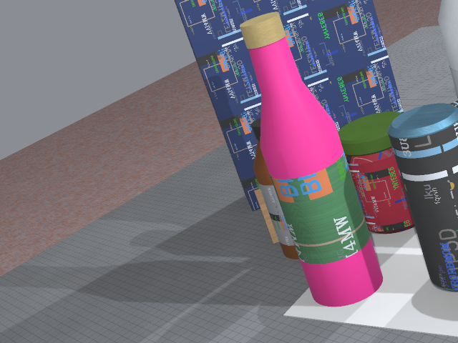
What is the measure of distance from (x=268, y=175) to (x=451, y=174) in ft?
0.624

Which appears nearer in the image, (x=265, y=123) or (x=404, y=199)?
(x=265, y=123)

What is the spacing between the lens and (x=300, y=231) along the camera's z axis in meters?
0.602

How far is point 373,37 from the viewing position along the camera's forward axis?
814mm

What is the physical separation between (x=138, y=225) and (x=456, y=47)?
490 mm

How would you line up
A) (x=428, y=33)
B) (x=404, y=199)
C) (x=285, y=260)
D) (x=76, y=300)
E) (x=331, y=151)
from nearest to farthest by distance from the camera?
(x=331, y=151) < (x=404, y=199) < (x=285, y=260) < (x=76, y=300) < (x=428, y=33)

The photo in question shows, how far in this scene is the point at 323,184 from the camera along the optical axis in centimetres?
58.1

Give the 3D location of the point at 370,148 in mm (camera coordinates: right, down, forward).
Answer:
(121, -20, 667)

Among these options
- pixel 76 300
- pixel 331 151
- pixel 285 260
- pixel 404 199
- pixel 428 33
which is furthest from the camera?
pixel 428 33

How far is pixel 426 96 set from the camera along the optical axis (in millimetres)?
1014

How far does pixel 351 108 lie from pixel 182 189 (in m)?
0.267

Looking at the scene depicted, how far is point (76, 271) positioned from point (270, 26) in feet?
1.402

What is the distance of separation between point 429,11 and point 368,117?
14.251 ft

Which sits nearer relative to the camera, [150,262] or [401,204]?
[401,204]

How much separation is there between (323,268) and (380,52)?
305 millimetres

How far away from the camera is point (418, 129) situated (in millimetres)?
535

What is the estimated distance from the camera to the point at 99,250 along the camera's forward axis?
90.3 cm

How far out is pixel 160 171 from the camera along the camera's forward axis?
3.678m

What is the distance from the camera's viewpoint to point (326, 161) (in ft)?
1.897

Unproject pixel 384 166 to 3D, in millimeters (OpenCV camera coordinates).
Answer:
(133, -4, 669)

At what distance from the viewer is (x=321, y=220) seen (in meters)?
0.590

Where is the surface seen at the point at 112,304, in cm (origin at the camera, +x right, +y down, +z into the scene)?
(-11.3, 13.0, 76.1)

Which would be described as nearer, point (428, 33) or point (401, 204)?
point (401, 204)
